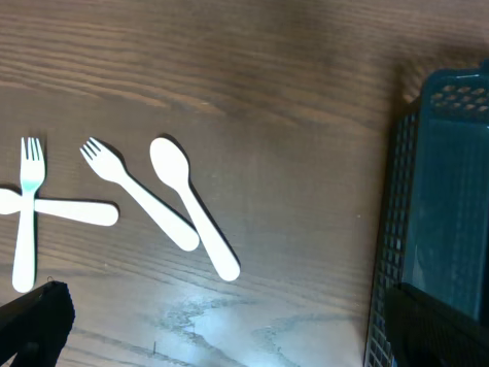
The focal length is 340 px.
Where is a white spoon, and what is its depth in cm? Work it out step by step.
Pixel: (169, 160)
Edge pixels: (157, 138), (229, 281)
Size in the image = √((229 - 157)² + (281 - 138)²) = 160 px
True size ≈ 16.3 cm
Depth = focal length · true size / size in the image = 340 · 16.3 / 160 = 34.6 cm
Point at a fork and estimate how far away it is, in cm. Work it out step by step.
Pixel: (107, 165)
Edge pixels: (85, 144), (195, 248)
Size in the image = √((195 - 85)² + (248 - 144)²) = 151 px
True size ≈ 15.9 cm
Depth = focal length · true size / size in the image = 340 · 15.9 / 151 = 35.8 cm
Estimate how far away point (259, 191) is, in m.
0.343
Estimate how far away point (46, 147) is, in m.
0.359
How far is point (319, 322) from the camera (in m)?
0.333
